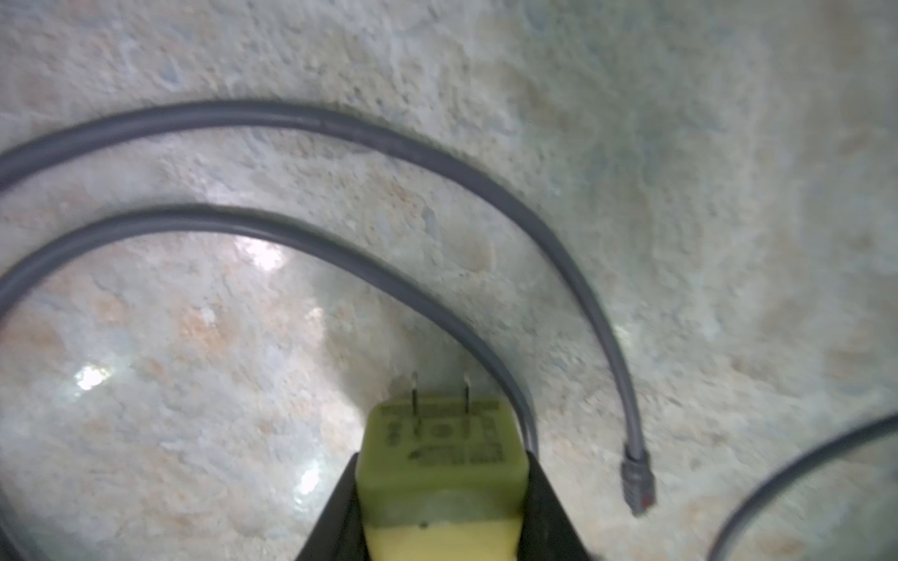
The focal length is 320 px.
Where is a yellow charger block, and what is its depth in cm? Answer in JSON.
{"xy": [444, 464], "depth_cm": 7.2}
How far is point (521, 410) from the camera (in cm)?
10.6
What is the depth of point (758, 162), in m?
0.090
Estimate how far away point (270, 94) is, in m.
0.070
